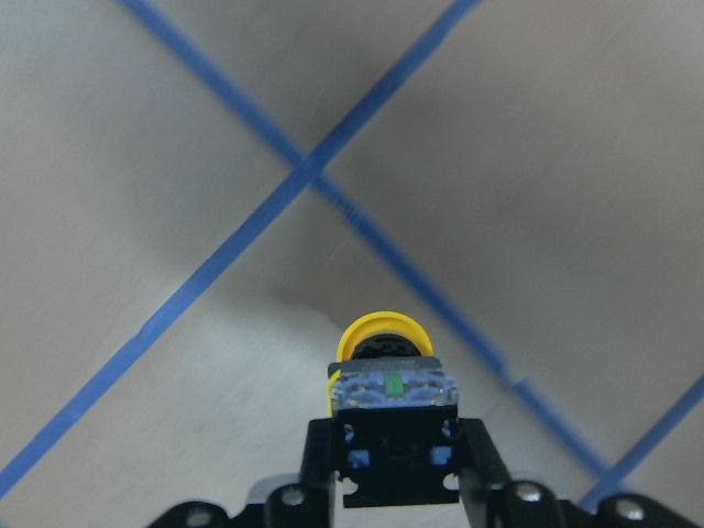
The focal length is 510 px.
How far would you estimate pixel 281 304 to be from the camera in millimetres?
265

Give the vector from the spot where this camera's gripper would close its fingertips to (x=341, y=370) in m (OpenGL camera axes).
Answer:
(-0.017, 0.024, -0.003)

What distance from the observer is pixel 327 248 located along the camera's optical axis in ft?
0.868

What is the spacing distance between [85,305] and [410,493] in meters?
0.198

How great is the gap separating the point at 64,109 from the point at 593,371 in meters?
0.307

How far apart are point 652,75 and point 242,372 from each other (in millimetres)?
268

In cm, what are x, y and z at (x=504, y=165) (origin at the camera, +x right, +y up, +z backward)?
(7.8, 5.3, -26.8)

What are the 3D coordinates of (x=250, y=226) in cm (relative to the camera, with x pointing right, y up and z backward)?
(-5.4, 2.1, -26.1)

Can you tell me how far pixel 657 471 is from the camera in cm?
28.5

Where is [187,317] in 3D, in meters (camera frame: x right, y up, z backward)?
(-0.086, -0.026, -0.262)

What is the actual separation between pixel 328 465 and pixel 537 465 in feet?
0.636

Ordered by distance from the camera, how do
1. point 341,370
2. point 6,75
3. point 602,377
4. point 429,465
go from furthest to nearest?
point 602,377
point 6,75
point 341,370
point 429,465

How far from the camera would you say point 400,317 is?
202mm

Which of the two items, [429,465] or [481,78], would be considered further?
[481,78]

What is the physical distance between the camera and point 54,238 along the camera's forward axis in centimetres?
25.5

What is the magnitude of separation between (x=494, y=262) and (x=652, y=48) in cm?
14.1

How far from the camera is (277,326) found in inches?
10.44

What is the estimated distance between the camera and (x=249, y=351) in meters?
0.265

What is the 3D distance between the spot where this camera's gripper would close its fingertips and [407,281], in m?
0.120

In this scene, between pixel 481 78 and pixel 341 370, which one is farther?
pixel 481 78

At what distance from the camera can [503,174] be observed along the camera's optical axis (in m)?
0.269

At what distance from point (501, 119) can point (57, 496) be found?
0.301 m

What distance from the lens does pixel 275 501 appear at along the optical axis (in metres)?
0.111

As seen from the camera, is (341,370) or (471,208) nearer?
(341,370)

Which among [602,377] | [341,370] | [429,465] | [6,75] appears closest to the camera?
[429,465]

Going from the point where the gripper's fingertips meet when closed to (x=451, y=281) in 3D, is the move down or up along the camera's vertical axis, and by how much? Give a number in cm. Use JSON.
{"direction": "up", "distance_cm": 5.0}

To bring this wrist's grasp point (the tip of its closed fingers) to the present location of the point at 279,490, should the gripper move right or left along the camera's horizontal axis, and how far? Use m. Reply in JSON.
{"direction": "left", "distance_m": 0.029}
